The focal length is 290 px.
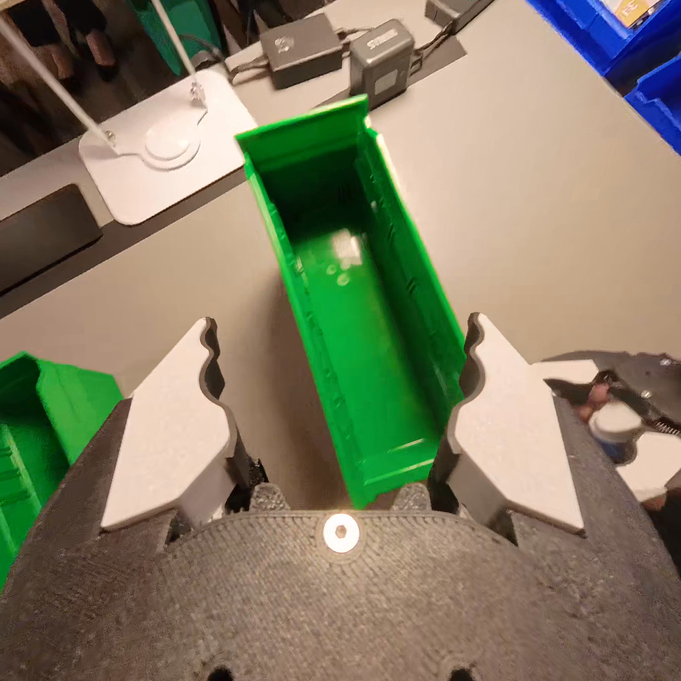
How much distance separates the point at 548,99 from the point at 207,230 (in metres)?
0.498

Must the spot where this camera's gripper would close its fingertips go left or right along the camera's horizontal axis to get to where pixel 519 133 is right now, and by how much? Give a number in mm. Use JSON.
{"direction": "right", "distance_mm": 241}

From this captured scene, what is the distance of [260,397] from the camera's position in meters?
0.337

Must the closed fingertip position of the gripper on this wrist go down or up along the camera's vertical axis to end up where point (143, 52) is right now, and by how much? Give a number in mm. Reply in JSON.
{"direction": "up", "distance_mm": 1502}

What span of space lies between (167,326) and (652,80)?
0.728 metres

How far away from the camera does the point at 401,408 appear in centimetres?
26.9

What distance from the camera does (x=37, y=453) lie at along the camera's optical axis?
0.299 m

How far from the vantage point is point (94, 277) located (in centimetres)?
36.7

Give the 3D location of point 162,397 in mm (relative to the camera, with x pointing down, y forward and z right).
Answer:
(17, 83, -52)

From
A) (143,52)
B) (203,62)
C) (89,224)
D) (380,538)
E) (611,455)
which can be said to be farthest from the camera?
(143,52)

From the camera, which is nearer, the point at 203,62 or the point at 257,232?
the point at 257,232

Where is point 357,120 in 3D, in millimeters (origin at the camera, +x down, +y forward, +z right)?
(-178, 232, 14)

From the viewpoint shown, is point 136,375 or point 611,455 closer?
point 611,455

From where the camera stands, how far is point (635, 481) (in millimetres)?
192

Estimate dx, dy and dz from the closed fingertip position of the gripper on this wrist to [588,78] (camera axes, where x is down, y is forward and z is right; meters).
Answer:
(-0.346, 0.244, 0.344)

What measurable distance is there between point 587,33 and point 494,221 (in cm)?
36.3

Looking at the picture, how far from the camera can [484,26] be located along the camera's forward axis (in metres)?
0.416

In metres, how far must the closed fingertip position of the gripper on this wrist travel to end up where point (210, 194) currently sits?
0.342

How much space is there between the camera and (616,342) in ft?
1.101

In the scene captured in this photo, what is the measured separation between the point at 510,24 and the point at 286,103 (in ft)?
1.138

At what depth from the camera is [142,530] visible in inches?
2.14

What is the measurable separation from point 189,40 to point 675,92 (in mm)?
1836

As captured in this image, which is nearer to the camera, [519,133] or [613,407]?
[613,407]

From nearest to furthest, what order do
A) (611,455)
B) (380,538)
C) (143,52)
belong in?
(380,538) < (611,455) < (143,52)

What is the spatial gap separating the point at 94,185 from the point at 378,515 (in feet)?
1.769

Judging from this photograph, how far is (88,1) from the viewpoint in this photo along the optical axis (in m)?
1.278

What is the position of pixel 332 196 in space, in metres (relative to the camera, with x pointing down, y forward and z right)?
(-0.150, 0.298, -0.009)
